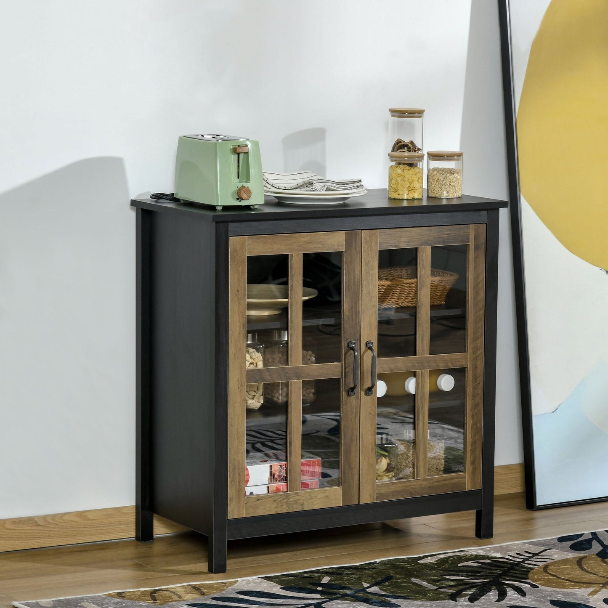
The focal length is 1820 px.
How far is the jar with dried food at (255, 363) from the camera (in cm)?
532.6
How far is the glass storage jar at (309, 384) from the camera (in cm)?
544.3
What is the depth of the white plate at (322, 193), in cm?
545.0
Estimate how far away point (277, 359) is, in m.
5.366
